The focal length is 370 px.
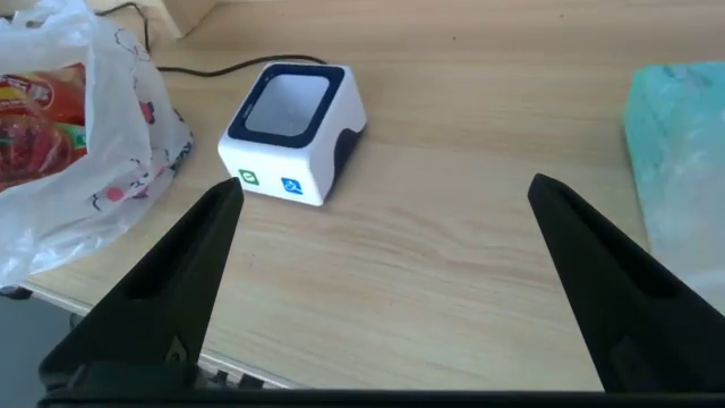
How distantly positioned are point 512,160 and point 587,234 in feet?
0.771

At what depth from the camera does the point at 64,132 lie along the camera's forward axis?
0.318 meters

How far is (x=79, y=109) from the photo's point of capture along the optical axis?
387 mm

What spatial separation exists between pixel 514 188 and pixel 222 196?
9.81 inches

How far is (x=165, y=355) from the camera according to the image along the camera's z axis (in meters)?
0.070

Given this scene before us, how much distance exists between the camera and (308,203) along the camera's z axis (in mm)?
309

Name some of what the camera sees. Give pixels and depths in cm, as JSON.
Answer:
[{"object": "scanner", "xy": [297, 134], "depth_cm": 28.6}, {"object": "tissue pack", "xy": [680, 170], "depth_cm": 23.3}]

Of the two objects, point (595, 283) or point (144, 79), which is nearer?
point (595, 283)

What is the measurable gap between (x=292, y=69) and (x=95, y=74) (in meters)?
0.175

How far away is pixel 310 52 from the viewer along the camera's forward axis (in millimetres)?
474

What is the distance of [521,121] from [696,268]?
17.1cm

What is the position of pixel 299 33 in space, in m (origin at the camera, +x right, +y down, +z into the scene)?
(-0.087, -0.236, 0.511)

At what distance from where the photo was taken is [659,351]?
68 mm

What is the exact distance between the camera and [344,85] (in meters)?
0.305

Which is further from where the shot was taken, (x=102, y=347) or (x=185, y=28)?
(x=185, y=28)

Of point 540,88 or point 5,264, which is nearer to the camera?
point 5,264

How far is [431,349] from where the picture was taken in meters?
0.235

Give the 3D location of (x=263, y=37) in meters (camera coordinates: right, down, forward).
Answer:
(-0.141, -0.237, 0.527)
